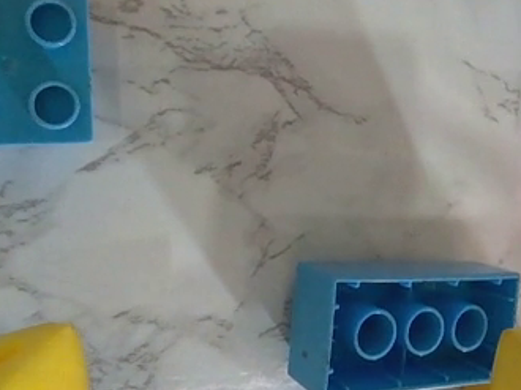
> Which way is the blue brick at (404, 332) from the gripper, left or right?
Right
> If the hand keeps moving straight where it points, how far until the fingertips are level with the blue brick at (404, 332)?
5.2 centimetres
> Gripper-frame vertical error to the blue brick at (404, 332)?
4.5 centimetres down
